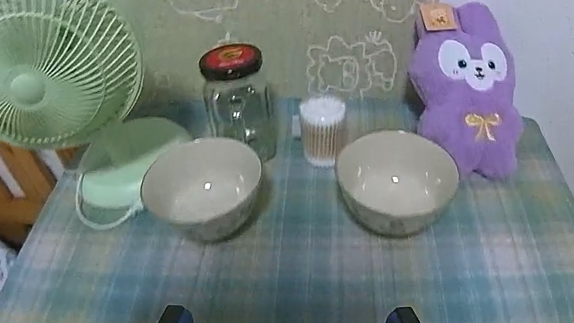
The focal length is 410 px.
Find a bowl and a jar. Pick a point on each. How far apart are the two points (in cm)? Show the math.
Bowl: at (397, 179), depth ≈ 44.0 cm
Jar: at (237, 91), depth ≈ 43.8 cm
Offset across the image ≈ 20.0 cm
Depth offset = 44.0 − 43.8 = 0.2 cm
Distance = √(offset across the image² + depth offset²) = √(20.0² + 0.2²) = 20.0 cm
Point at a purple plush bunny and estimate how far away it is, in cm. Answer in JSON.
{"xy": [460, 70], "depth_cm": 43.1}
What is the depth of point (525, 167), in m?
0.48
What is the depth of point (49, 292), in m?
0.41
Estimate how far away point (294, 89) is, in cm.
58.7
